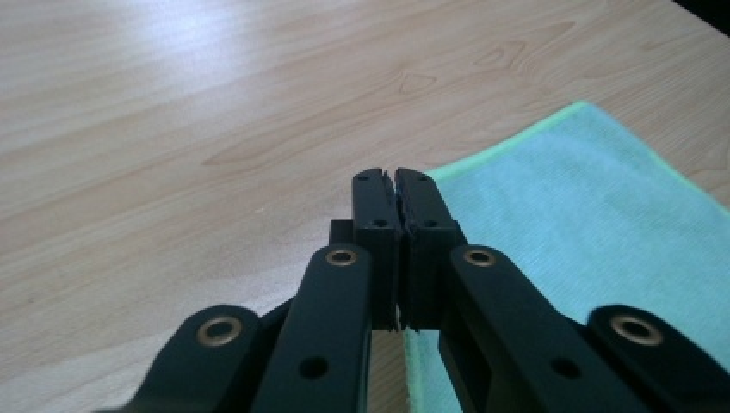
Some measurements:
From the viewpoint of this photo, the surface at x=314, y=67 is 0.234 m away.
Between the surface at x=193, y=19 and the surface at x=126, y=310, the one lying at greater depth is the surface at x=193, y=19.
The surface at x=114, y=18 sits 0.225 m from the camera.
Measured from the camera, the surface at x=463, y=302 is 0.070 m away.
